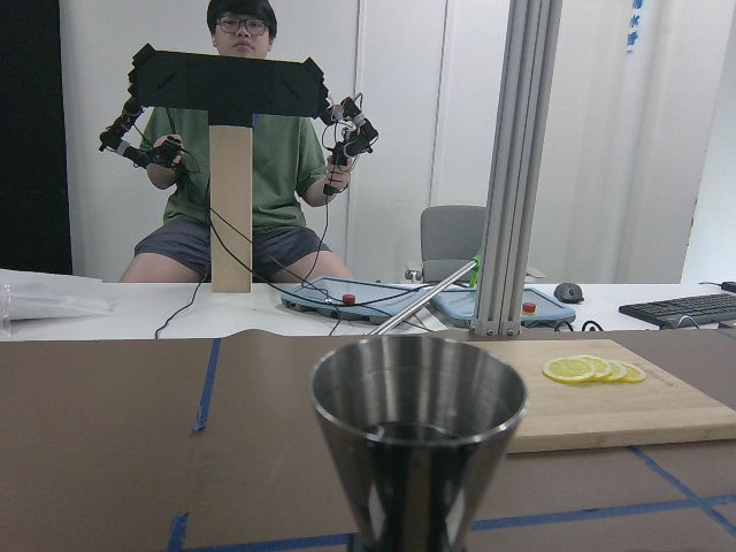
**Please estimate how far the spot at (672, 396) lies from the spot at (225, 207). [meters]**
I'd say 0.999 m.

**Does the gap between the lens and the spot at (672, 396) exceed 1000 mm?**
No

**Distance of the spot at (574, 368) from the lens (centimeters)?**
Estimated at 62.1 cm.

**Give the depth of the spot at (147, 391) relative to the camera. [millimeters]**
Close to 563 mm.

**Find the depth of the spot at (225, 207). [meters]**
I'd estimate 1.263 m.

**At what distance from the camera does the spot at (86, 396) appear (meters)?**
That's 0.548 m.

